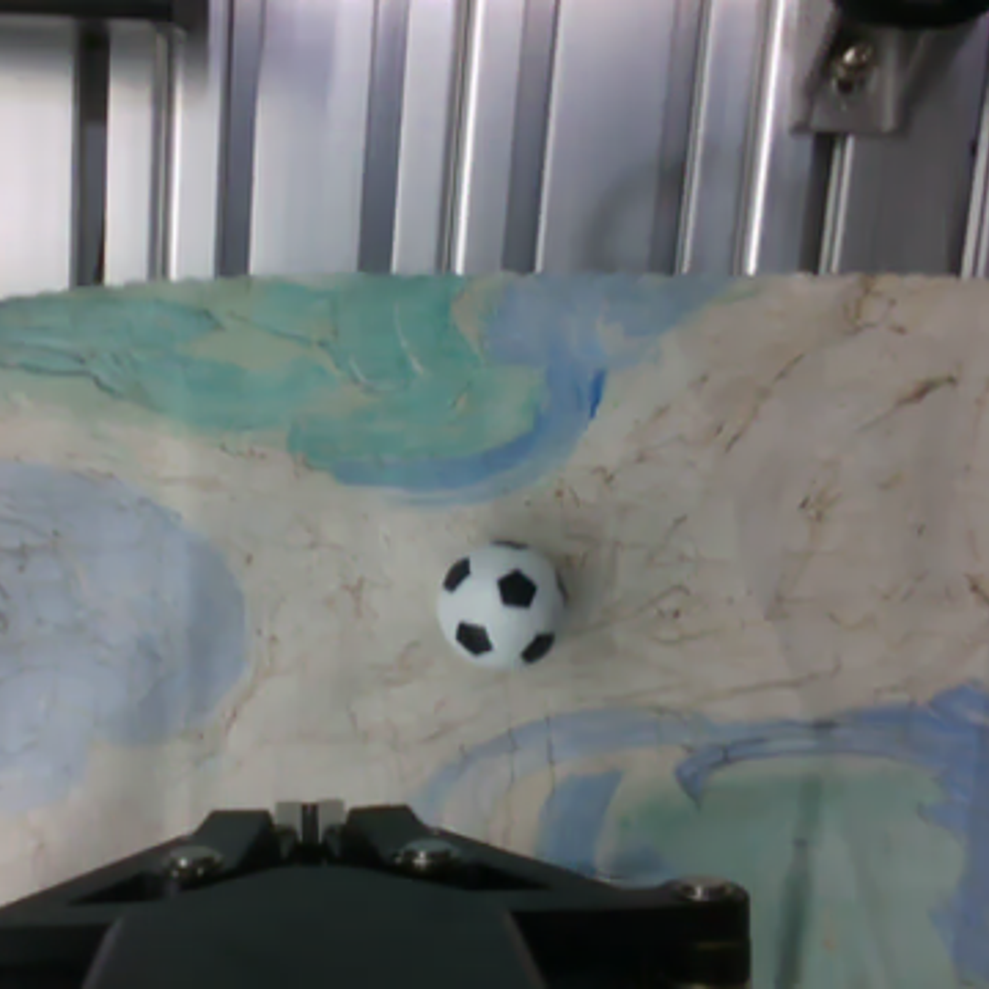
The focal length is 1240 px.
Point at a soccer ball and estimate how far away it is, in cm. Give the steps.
Location: (504, 594)
Edge pixels: (483, 666), (517, 544)
Size in pixels = √((517 − 483)² + (666 − 544)²) = 127 px
Actual size ≈ 3.3 cm
Distance from the camera = focal length × actual size / size in pixels = 1240 × 3.3 / 127 = 32.2 cm
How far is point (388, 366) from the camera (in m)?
0.34
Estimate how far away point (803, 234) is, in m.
0.34
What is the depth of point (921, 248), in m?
0.34
